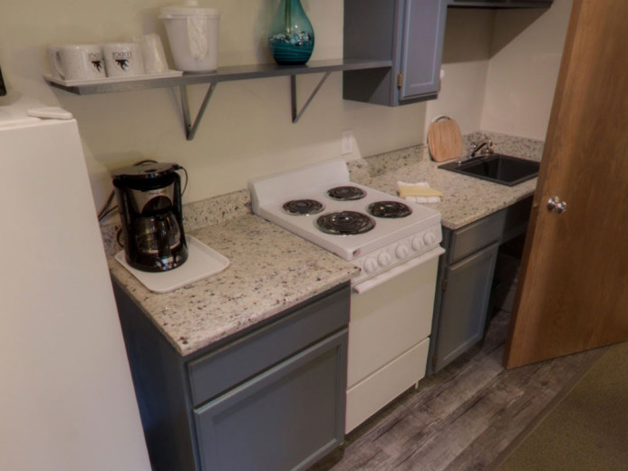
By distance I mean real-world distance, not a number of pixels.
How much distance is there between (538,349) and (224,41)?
6.58 ft

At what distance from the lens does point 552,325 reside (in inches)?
88.5

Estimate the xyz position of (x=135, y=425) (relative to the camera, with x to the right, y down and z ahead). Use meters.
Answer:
(-0.48, 0.51, 1.24)

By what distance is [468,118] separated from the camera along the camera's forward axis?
2.76m

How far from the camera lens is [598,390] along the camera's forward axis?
7.21ft

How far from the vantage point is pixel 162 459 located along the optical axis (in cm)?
158

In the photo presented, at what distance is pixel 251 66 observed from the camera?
5.37 ft

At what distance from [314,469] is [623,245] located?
1.73 meters

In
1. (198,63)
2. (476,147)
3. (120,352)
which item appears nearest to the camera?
(120,352)

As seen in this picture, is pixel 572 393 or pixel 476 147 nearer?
pixel 572 393

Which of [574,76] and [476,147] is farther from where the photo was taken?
[476,147]

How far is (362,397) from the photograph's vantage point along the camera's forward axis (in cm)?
182

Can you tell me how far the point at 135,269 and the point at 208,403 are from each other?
49 centimetres

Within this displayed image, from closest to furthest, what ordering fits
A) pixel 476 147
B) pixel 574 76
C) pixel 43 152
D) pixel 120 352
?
pixel 43 152
pixel 120 352
pixel 574 76
pixel 476 147

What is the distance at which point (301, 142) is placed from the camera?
2.01 metres

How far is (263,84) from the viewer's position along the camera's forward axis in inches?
70.4

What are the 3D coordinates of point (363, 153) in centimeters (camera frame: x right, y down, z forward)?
(25, -41, 230)

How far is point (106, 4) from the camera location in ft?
4.47

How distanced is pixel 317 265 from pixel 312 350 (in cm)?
27

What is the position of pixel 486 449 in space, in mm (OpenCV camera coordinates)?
(700, 871, 1886)

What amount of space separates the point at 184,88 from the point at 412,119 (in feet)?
4.32

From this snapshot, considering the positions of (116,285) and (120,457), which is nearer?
(120,457)

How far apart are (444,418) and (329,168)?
4.00ft
